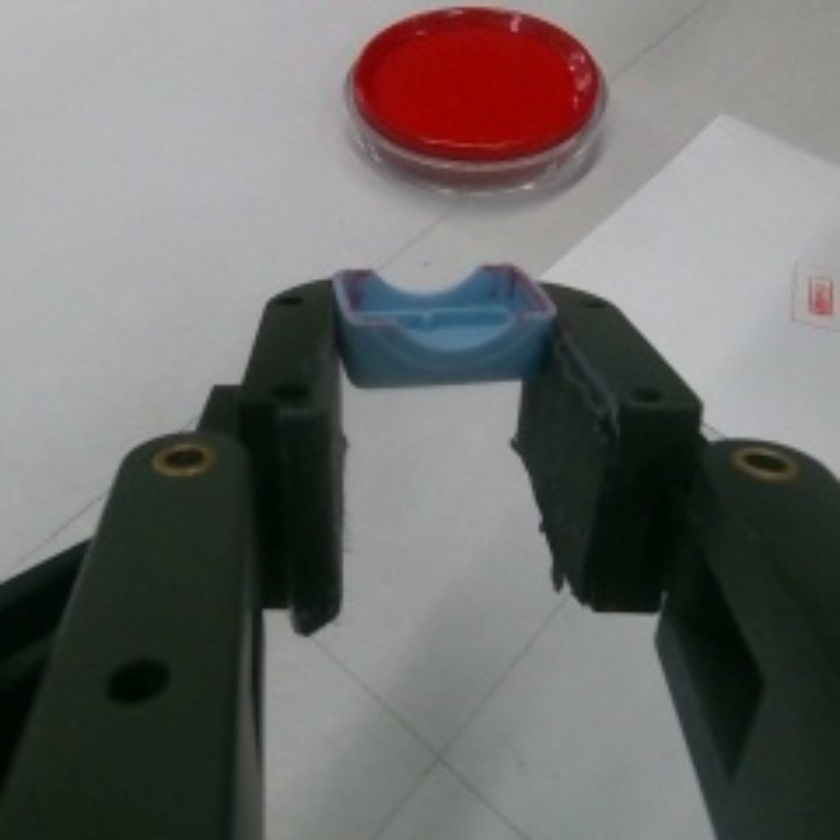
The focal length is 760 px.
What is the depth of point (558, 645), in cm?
15.2
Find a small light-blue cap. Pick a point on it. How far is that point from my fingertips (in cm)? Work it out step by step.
Where the fingertips would meet: at (415, 387), depth ≈ 10.8 cm
Small light-blue cap: at (446, 327), depth ≈ 8.2 cm
Forward = object depth - fingertip depth = 8.2 - 10.8 = -2.6 cm
Right of the fingertips ≈ 0.2 cm
Down from the fingertips ≈ -0.5 cm
Total distance = √(forward² + right² + down²) = √((-2.6)² + 0.2² + (-0.5)²) = 2.7 cm
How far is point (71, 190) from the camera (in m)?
0.232
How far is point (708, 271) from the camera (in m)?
0.206
